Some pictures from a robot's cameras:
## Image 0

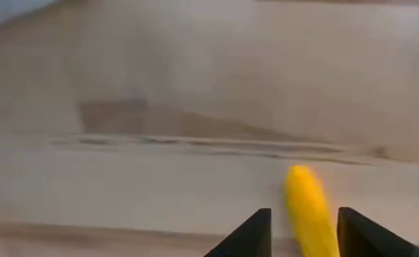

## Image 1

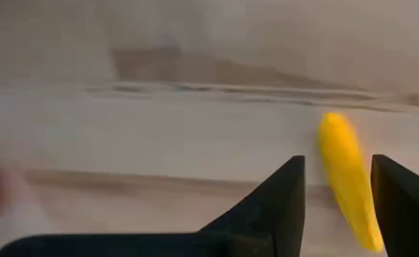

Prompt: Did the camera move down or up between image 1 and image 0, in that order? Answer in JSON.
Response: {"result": "up"}

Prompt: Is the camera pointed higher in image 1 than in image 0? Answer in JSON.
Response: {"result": "no"}

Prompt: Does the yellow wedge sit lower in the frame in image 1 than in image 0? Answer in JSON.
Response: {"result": "no"}

